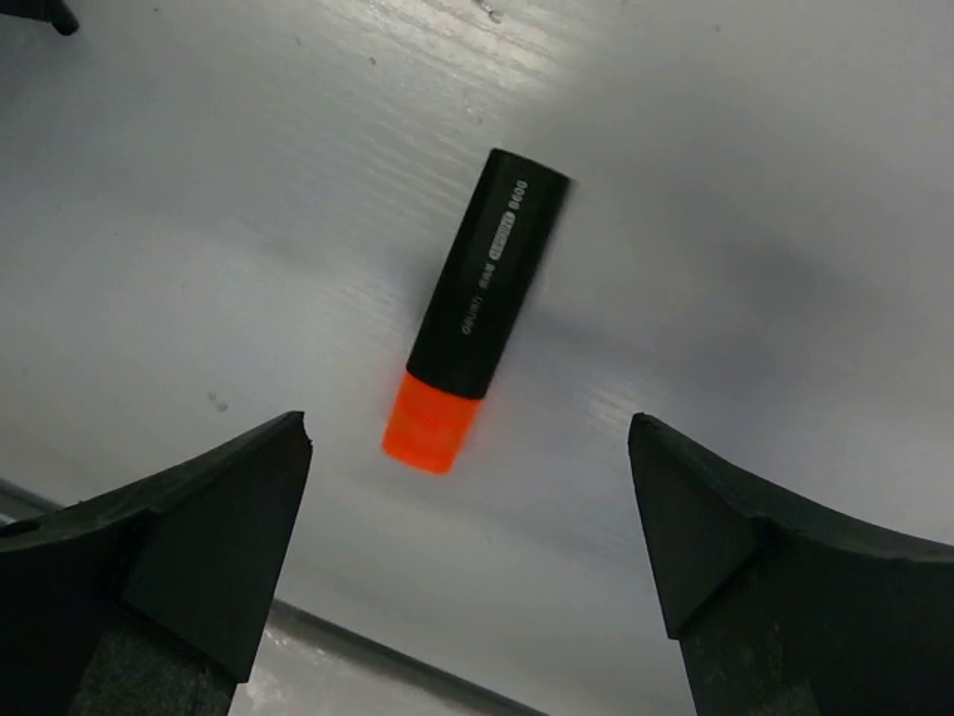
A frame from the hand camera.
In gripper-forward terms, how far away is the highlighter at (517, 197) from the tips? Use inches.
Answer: Approx. 2.2 inches.
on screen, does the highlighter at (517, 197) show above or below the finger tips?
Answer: The highlighter at (517, 197) appears above the finger tips in the camera image.
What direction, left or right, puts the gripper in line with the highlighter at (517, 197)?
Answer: Should be right.
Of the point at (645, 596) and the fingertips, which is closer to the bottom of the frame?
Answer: The point at (645, 596) is closer to the bottom edge than the fingertips.
